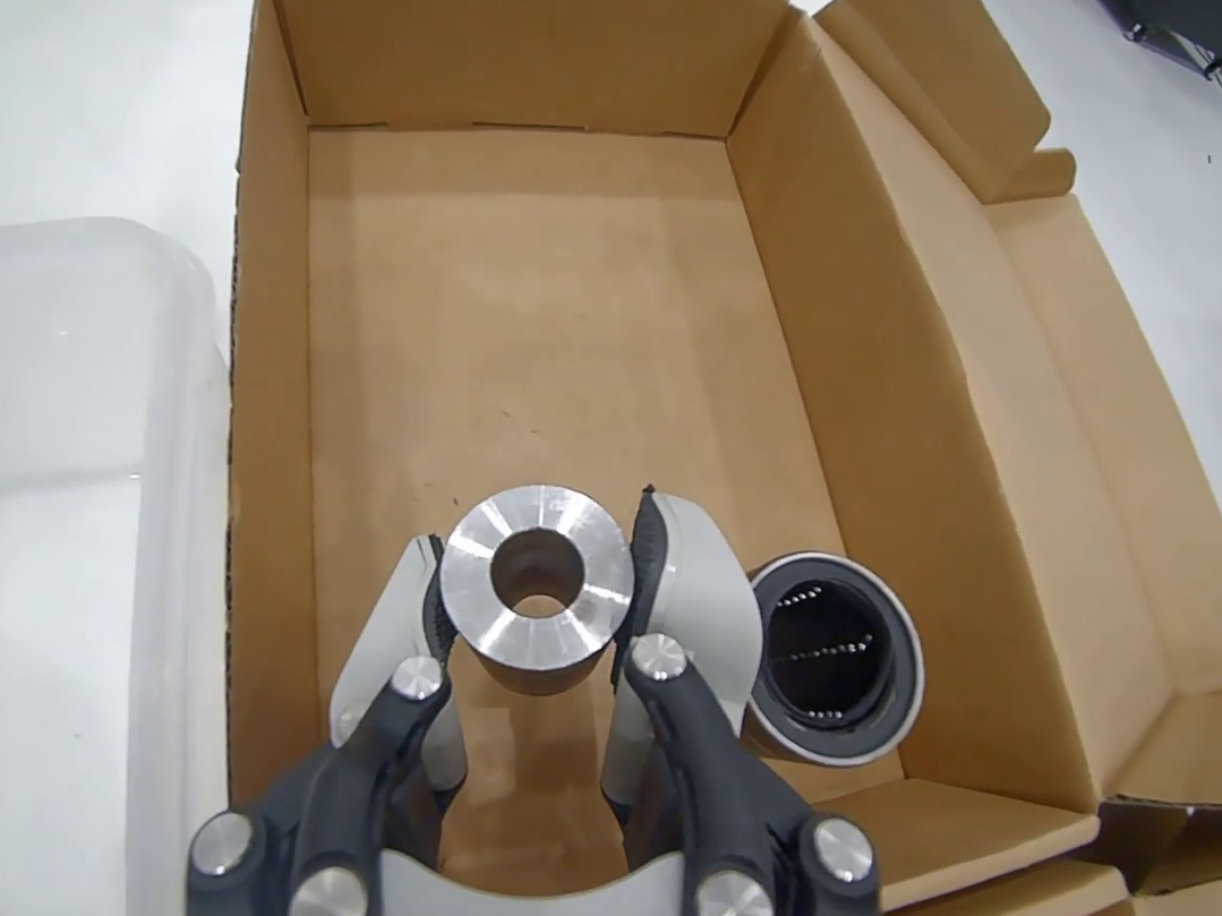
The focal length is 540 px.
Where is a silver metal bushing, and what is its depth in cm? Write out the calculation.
Pixel: (590, 583)
Edge pixels: (471, 510), (604, 648)
Span in pixels = √((604 − 471)² + (648 − 510)²) = 192 px
Physical span ≈ 3.8 cm
Distance = focal length × physical span ÷ span in pixels = 540 × 3.8 ÷ 192 = 10.7 cm
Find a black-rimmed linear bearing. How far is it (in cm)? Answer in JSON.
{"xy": [832, 656], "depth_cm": 14.0}
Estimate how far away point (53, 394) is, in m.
0.142
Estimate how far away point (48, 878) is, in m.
0.153
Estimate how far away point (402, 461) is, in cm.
19.9
